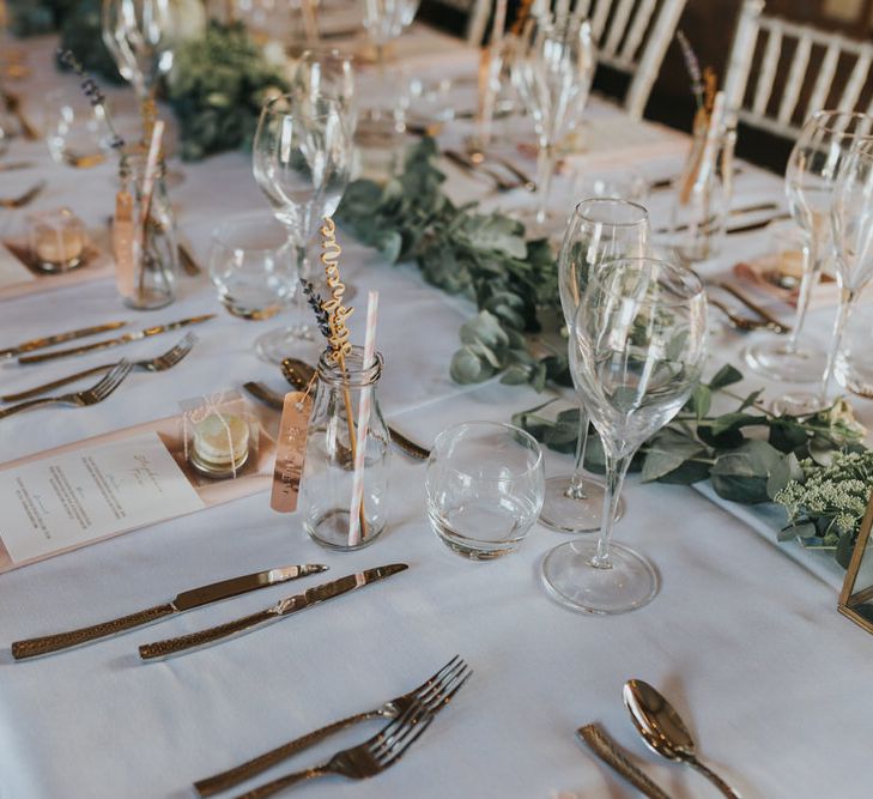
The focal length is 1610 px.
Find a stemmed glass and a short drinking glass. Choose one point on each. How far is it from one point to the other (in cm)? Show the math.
Stemmed glass: pixel (626, 409), depth: about 96.0 cm
Short drinking glass: pixel (484, 488), depth: about 106.7 cm
Gap in the image plane: about 9.7 cm
Depth gap = 106.7 - 96.0 = 10.7 cm
Straight-line distance = sqrt(gap in the image plane^2 + depth gap^2) = sqrt(9.7^2 + 10.7^2) = 14.4 cm
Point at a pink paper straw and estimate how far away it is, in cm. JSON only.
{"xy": [363, 421], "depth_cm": 102.2}
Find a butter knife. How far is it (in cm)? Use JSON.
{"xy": [165, 609], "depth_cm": 98.0}
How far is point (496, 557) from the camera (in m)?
1.043
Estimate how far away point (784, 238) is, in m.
1.467
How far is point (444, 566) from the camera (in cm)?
103.5
